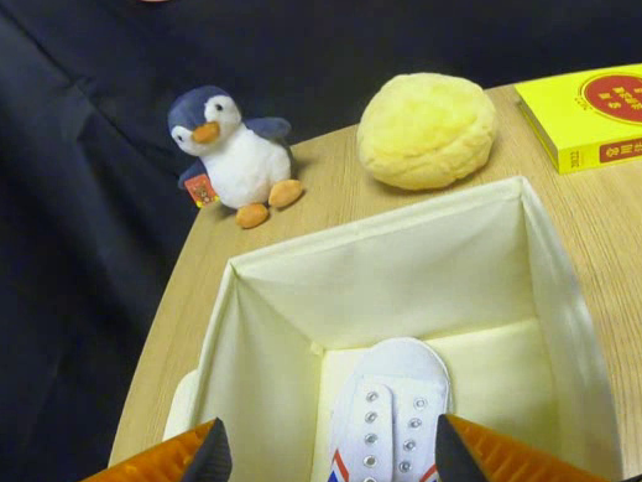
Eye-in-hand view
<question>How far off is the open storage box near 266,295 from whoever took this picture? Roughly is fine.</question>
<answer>Along the camera's viewing axis, the open storage box near 266,295 is 11 inches out.</answer>
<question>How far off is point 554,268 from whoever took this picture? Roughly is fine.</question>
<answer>Along the camera's viewing axis, point 554,268 is 6 inches out.</answer>
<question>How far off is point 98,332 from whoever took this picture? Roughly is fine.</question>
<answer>Along the camera's viewing axis, point 98,332 is 35 inches out.</answer>
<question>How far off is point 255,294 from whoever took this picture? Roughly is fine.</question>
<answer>Along the camera's viewing axis, point 255,294 is 11 inches out.</answer>
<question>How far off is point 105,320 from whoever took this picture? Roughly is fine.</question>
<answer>Along the camera's viewing axis, point 105,320 is 36 inches out.</answer>
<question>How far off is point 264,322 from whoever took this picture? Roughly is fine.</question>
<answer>Along the camera's viewing axis, point 264,322 is 11 inches out.</answer>
